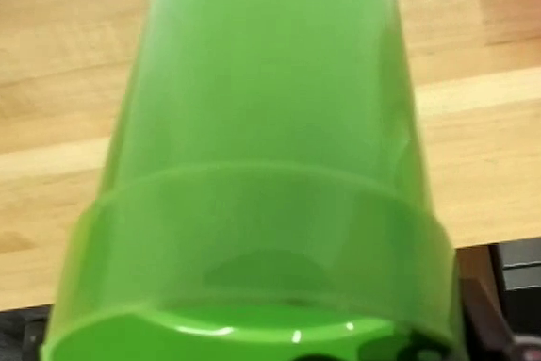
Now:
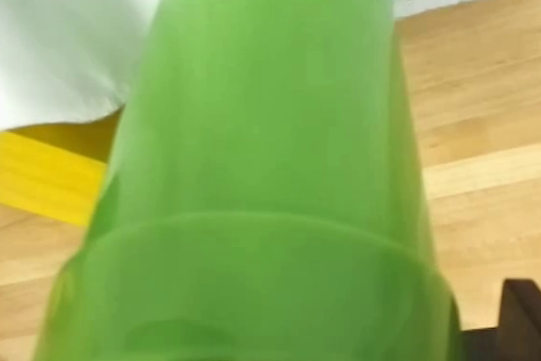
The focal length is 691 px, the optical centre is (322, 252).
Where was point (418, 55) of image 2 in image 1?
hidden
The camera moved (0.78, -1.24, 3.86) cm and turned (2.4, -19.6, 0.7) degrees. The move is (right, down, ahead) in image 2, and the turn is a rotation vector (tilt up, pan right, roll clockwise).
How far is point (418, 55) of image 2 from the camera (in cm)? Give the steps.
Match in image 1: hidden, so can't triangulate
Estimated depth ≈ 25.9 cm
